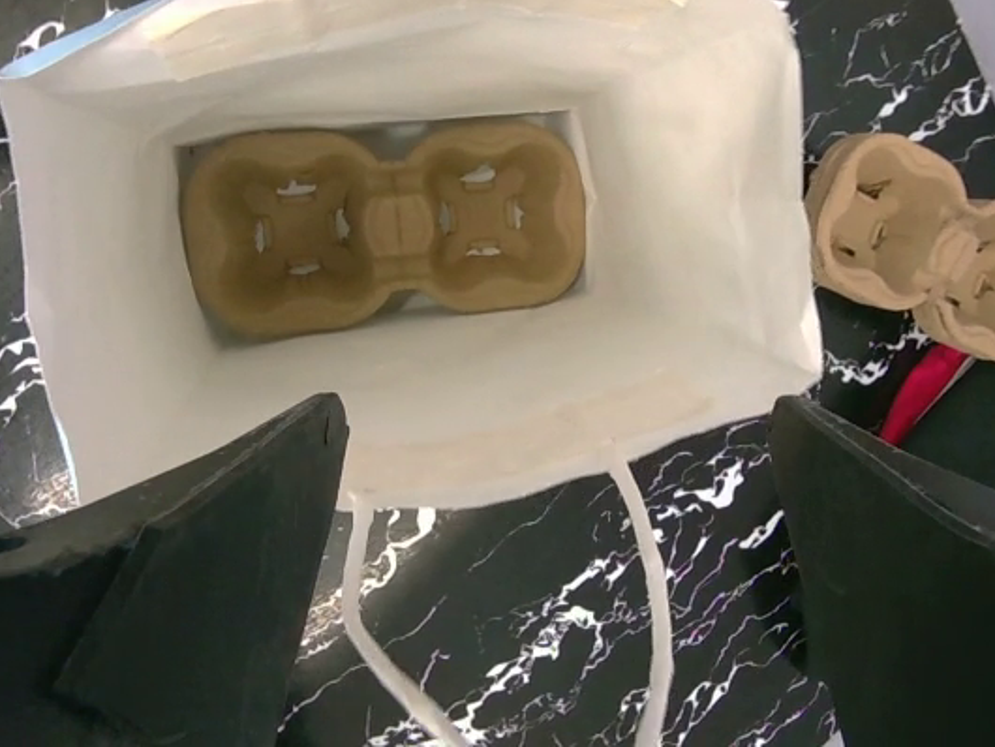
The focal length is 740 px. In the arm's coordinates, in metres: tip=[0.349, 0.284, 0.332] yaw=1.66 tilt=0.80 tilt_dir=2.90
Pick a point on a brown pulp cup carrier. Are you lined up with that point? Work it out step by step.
Brown pulp cup carrier: at (387, 222)
Where the gripper would land, going straight down: (404, 283)
Offset right in the image ≈ -0.008 m
Offset up in the image ≈ 0.034 m
Image right, in the arm's axes = (cos(yaw), sin(yaw)) = (cos(1.66), sin(1.66)) = (-0.089, 0.996)
Image up, in the arm's axes = (-sin(yaw), cos(yaw)) = (-0.996, -0.089)
Move = offset right × image right + offset up × image up = -0.008 × (-0.089, 0.996) + 0.034 × (-0.996, -0.089) = (-0.033, -0.011) m
Goal = tip + move = (0.349, 0.284) + (-0.033, -0.011) = (0.316, 0.273) m
Length of the move = √((-0.033)² + (-0.011)²) = 0.035 m
Lined up (within 0.02 m)? 0.035 ≥ 0.02, so no
